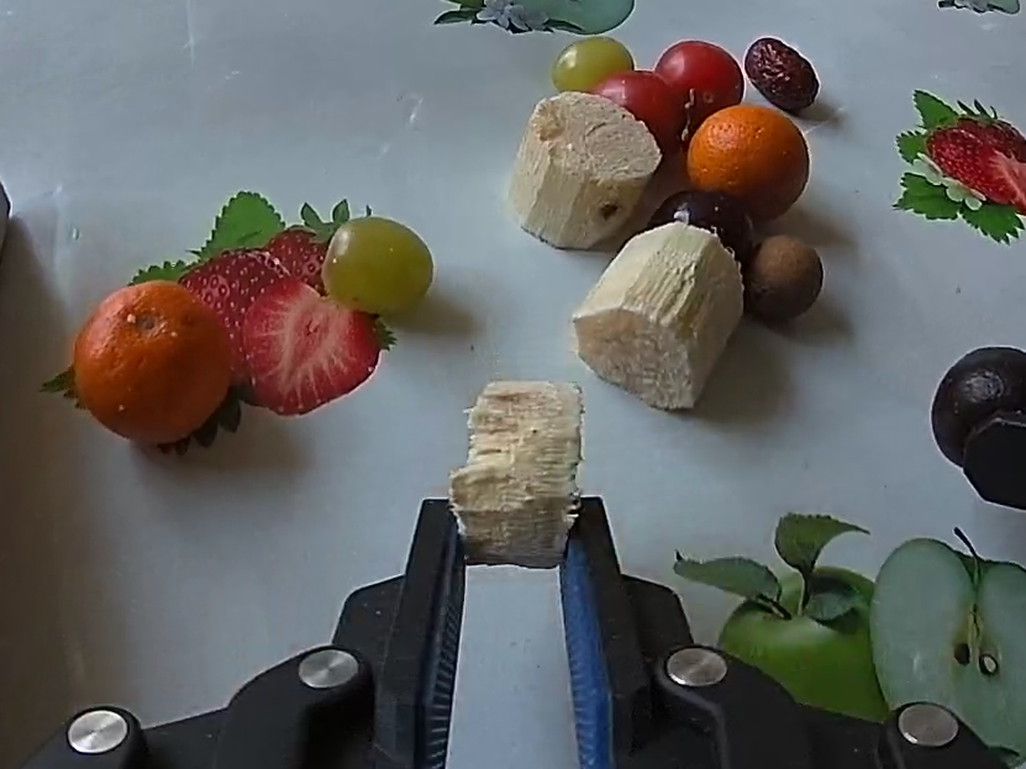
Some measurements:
<question>If this photo were printed on thin paper and held up to a light, would the green grape @ [377, 261] look to the right or left of the orange fruit @ [151, 356] when seen from the front?</question>
<answer>right</answer>
<question>Which direction would be a mistaken instruction for sliding from the green grape @ [377, 261] over to the orange fruit @ [151, 356] in this image, right or left?</question>
<answer>right</answer>
